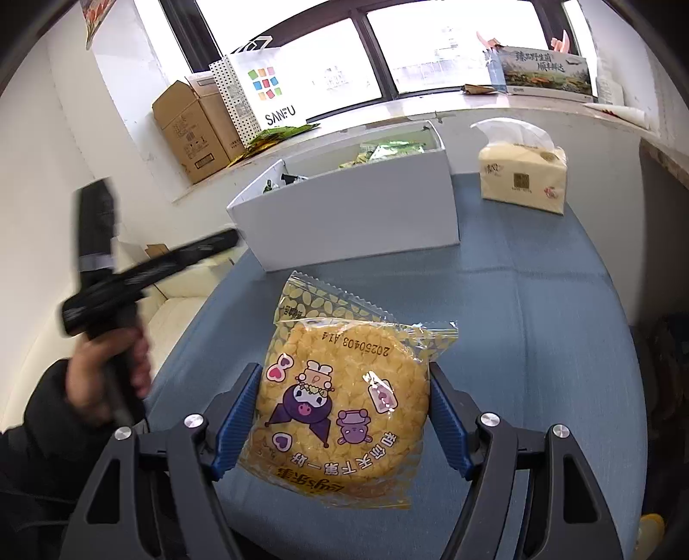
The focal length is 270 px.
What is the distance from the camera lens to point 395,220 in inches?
11.42

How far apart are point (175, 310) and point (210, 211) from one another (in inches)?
20.42

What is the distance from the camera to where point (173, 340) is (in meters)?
0.839

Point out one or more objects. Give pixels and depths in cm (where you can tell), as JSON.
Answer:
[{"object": "cardboard carton", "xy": [193, 129], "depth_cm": 67.4}, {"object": "SANFU bag", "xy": [264, 93], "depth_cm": 71.9}, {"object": "clear wrapper", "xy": [345, 388]}]

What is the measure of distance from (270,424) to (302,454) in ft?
0.057

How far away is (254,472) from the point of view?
3.68 inches

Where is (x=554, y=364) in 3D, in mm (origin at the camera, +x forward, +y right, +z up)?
(155, 172, -53)

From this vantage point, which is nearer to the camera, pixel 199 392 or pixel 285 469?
pixel 285 469

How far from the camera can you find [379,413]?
91mm

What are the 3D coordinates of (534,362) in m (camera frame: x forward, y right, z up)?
(0.165, 0.155, -0.052)

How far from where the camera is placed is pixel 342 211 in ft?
0.970

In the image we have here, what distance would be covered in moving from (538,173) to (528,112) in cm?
18.5

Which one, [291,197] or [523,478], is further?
[291,197]

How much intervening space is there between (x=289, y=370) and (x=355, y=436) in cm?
3.7

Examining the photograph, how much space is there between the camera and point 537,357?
0.167m

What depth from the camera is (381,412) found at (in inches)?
3.57

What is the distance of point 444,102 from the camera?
1.501 feet

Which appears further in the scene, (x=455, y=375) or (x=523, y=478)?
(x=455, y=375)
